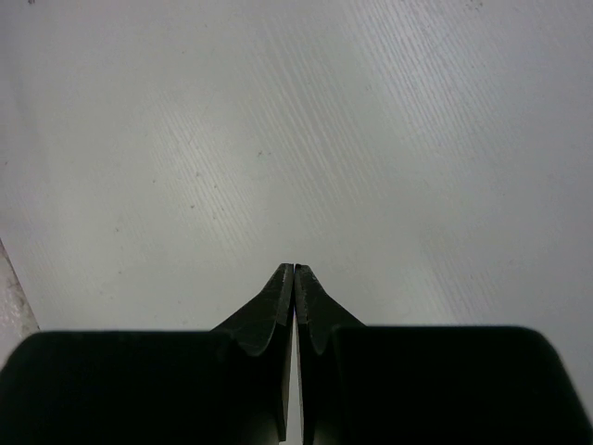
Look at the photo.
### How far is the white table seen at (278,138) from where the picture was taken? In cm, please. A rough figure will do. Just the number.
27

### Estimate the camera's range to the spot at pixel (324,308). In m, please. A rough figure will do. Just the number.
0.09

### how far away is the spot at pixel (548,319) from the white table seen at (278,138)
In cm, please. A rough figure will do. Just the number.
21

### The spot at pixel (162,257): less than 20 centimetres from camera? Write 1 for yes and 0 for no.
0

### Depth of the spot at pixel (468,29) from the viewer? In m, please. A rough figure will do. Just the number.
0.23

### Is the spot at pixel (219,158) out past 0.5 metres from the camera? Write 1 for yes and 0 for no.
0

